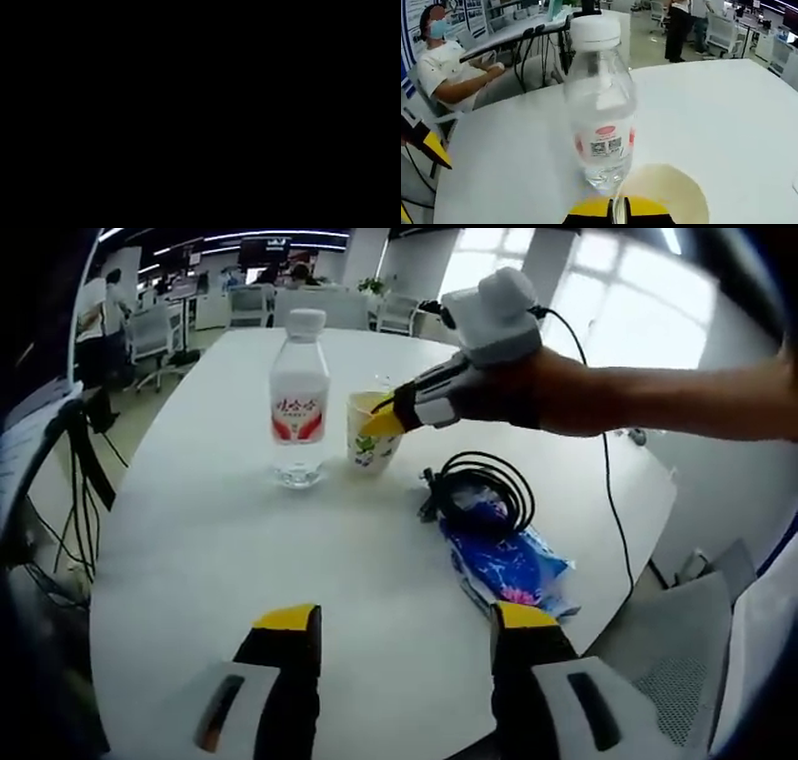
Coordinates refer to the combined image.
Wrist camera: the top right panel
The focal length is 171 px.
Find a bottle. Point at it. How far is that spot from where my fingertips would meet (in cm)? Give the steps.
Where the fingertips would meet: at (627, 191), depth: about 12.8 cm
Bottle: at (602, 118), depth: about 11.3 cm
Forward = object depth - fingertip depth = 11.3 - 12.8 = -1.5 cm
Right of the fingertips: about -1.9 cm
Down from the fingertips: about -5.7 cm
Distance = sqrt(forward^2 + right^2 + down^2) = sqrt((-1.5)^2 + (-1.9)^2 + (-5.7)^2) = 6.2 cm
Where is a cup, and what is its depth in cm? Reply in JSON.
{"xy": [667, 199], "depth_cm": 11.5}
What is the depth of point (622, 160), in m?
0.149
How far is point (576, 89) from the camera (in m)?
0.110
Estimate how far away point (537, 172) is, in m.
0.205
